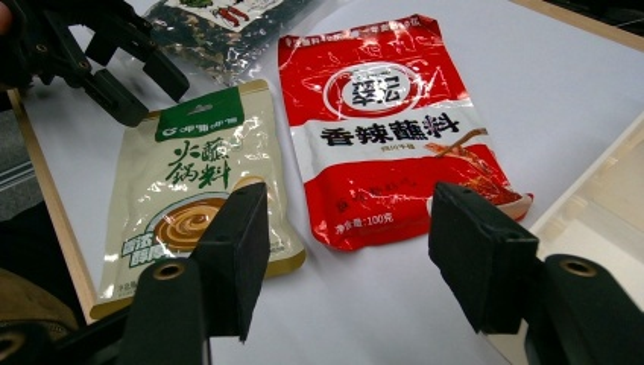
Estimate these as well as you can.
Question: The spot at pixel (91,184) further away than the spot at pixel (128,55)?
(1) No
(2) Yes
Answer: (1) No

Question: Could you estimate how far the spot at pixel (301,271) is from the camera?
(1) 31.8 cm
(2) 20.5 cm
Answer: (2) 20.5 cm

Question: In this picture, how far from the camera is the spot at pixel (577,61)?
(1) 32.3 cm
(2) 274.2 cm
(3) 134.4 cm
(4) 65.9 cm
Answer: (1) 32.3 cm

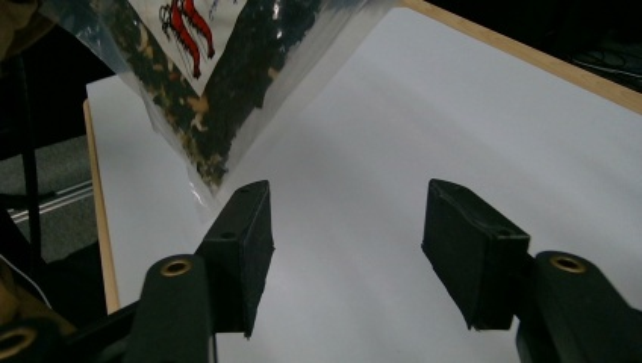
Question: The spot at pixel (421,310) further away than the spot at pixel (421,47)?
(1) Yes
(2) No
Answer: (2) No

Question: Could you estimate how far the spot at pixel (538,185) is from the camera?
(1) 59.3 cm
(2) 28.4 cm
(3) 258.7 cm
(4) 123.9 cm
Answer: (2) 28.4 cm

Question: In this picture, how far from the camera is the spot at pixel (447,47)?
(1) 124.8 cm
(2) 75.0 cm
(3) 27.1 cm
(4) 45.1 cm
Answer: (4) 45.1 cm

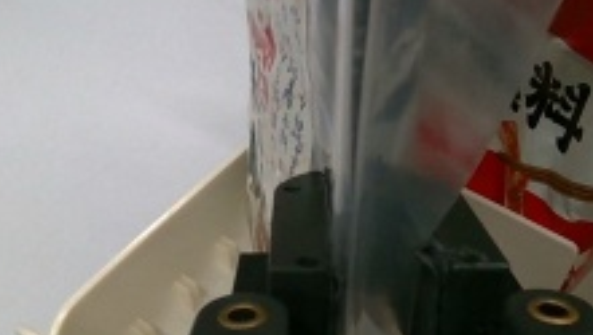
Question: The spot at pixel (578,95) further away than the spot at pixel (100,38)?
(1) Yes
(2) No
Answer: (2) No

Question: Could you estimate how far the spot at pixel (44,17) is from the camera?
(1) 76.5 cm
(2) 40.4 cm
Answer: (2) 40.4 cm

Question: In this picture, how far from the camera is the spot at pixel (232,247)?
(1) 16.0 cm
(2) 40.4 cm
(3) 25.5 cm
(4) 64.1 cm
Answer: (3) 25.5 cm

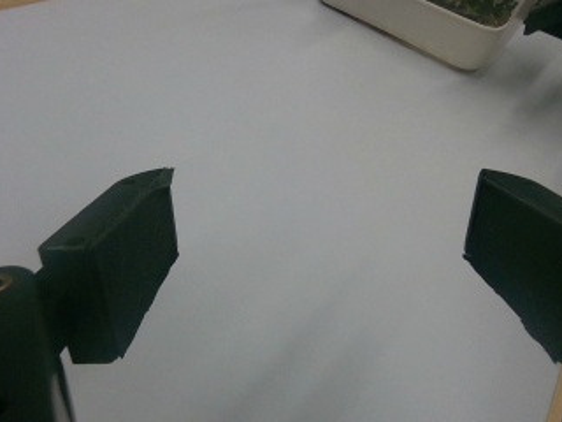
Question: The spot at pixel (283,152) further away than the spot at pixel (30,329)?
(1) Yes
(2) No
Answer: (1) Yes

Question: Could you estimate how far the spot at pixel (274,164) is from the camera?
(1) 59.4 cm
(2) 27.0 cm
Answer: (2) 27.0 cm

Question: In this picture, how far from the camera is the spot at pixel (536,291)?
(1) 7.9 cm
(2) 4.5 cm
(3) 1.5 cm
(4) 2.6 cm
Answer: (1) 7.9 cm

